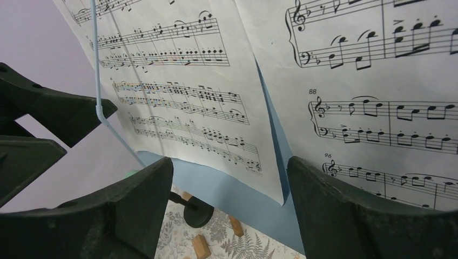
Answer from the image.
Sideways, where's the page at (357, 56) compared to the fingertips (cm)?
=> right: 4.7 cm
